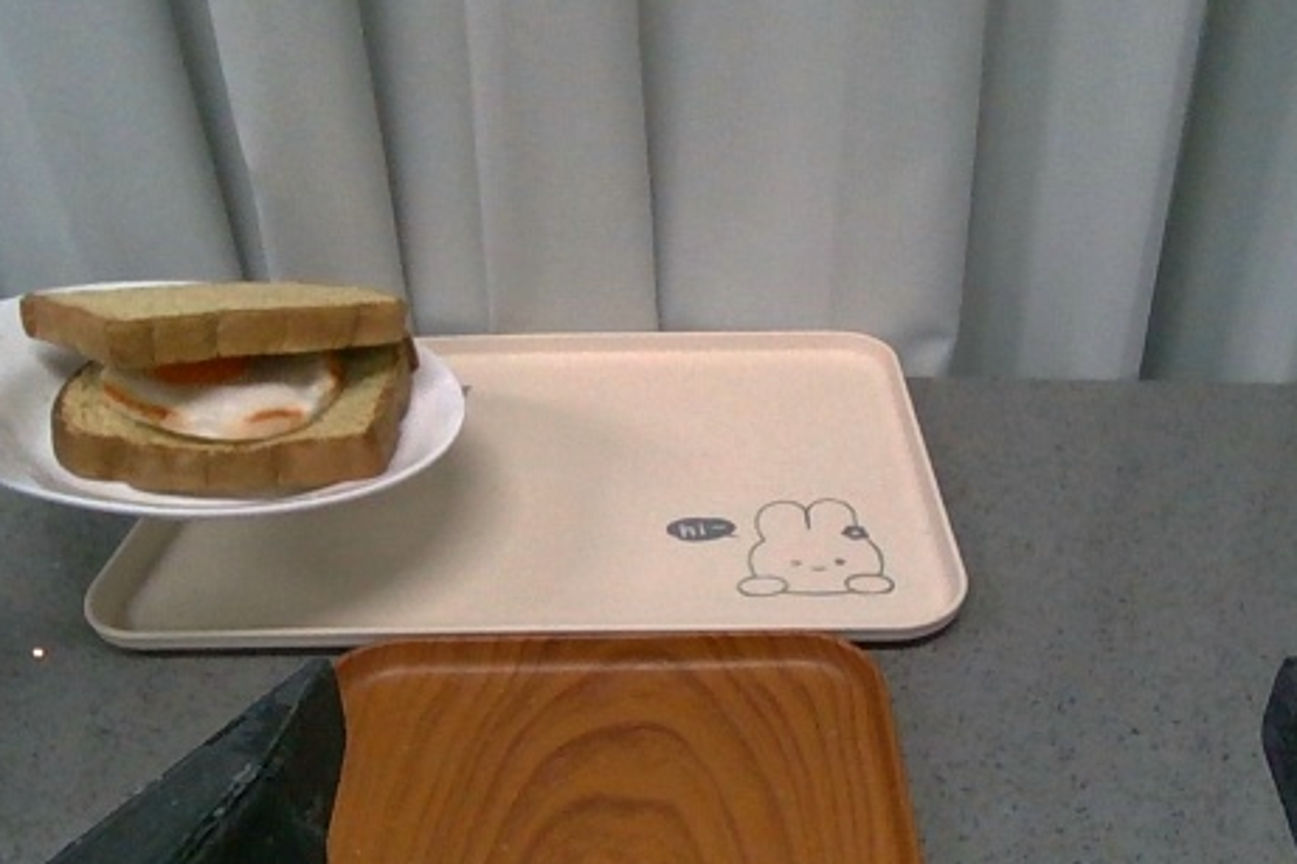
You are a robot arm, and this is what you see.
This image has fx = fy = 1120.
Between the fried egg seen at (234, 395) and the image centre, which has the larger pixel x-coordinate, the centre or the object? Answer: The centre
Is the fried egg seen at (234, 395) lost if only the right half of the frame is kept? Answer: Yes
